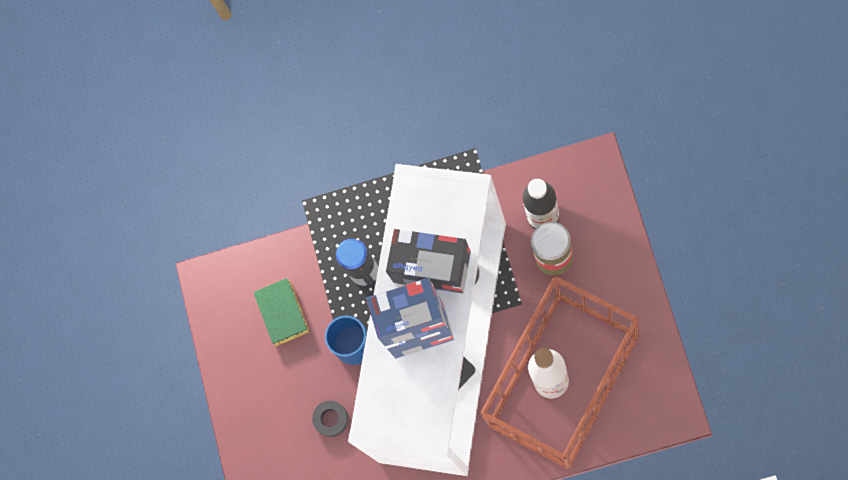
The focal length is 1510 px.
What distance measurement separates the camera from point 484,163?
3475mm

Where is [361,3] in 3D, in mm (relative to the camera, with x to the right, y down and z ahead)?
(-150, -567, 3618)

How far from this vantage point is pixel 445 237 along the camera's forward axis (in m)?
2.29

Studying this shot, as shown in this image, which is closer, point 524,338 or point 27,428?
point 524,338

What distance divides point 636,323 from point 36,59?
1883 mm

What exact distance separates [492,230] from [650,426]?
437 millimetres

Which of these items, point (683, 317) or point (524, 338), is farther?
point (683, 317)

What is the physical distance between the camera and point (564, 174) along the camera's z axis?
2.69 metres

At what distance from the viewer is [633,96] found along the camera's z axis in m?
3.47

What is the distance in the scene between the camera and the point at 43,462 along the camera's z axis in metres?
3.44

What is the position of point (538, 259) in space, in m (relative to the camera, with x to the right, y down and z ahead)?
(0.194, 0.033, 2.563)

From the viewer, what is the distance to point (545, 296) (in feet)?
8.17

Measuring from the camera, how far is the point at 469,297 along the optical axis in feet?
7.70

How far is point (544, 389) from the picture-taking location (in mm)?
2499

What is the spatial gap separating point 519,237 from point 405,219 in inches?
13.36

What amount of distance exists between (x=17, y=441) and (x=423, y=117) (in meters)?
1.20

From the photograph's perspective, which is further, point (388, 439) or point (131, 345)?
point (131, 345)
